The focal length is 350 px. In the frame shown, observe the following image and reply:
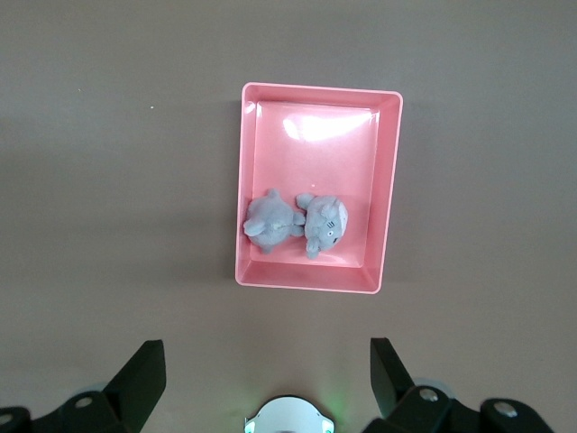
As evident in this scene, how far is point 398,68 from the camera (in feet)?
1.97

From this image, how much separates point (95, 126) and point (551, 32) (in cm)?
80.9

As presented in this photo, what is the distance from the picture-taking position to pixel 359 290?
58.7 cm

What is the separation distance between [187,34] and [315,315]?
56.6 cm

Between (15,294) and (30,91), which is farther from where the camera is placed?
(15,294)

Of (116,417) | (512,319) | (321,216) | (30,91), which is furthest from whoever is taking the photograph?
(512,319)

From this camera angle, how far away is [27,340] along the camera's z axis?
0.72 meters

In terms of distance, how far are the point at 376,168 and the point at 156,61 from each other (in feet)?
1.41

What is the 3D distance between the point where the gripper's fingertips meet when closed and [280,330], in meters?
0.56

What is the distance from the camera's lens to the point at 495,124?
61.4cm

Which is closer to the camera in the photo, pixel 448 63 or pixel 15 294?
pixel 448 63

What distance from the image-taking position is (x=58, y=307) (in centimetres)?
70.5

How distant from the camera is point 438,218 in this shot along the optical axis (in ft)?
2.13

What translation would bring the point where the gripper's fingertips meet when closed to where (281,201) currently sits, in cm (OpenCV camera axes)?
(-0.5, -8.8, 45.0)

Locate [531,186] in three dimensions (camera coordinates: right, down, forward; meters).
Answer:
(0.442, -0.058, 0.634)

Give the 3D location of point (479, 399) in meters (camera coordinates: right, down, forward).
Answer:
(0.395, 0.380, 0.723)

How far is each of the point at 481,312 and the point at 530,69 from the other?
17.87 inches

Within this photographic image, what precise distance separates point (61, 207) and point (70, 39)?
30.2cm

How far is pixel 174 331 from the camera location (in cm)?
70.9

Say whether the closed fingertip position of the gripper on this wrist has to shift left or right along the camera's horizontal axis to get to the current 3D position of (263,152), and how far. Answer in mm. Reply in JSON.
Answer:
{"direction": "left", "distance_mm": 38}

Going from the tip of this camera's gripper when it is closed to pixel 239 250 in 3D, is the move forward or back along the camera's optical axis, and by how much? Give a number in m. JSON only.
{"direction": "forward", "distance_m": 0.415}

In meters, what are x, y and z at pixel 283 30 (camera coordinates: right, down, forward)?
(-0.012, -0.320, 0.592)

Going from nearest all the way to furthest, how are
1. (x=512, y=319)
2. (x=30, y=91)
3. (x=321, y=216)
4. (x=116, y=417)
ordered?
1. (x=116, y=417)
2. (x=321, y=216)
3. (x=30, y=91)
4. (x=512, y=319)

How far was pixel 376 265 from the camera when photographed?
60.4 cm

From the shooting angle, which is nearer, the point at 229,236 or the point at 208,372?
the point at 229,236

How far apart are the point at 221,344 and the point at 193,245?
8.39 inches

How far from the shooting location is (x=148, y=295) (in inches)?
27.35
